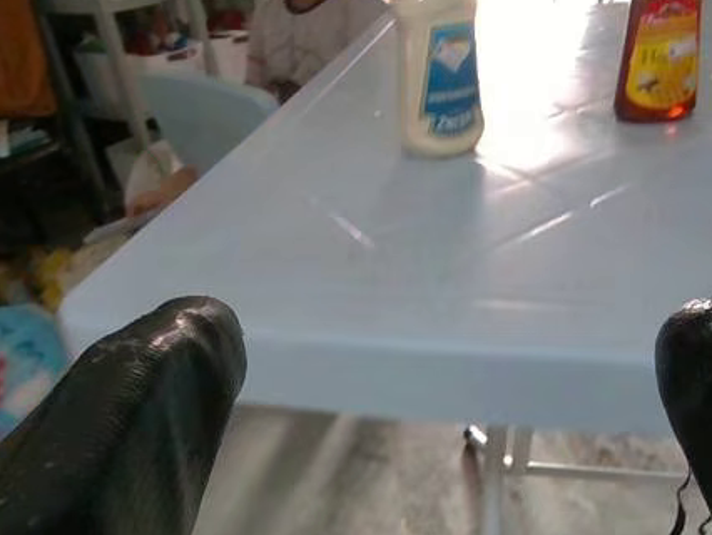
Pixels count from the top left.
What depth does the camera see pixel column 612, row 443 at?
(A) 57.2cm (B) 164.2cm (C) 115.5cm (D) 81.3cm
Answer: C
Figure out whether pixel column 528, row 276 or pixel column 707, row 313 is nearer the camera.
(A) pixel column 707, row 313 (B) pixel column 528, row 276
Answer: A
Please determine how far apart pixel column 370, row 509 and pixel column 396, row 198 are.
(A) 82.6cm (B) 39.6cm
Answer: A
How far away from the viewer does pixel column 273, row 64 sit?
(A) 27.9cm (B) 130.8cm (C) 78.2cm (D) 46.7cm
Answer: B
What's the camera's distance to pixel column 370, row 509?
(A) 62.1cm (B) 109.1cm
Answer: B
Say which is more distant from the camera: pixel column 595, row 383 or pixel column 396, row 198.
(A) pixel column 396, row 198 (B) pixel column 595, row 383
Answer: A
